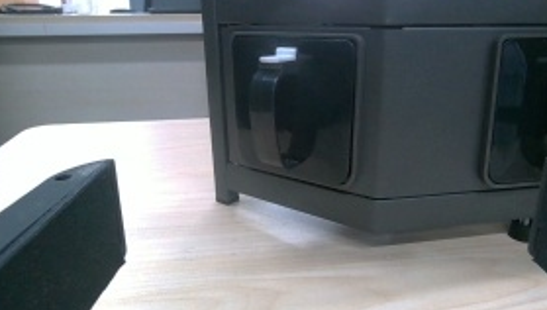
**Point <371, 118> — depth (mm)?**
Estimated at 177 millimeters.

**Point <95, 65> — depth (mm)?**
Estimated at 1531 millimeters.

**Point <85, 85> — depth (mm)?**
Estimated at 1549 millimeters.

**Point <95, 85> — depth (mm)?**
Estimated at 1554 millimeters.

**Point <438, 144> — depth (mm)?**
Estimated at 185 millimeters.

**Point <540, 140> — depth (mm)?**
Estimated at 189 millimeters.

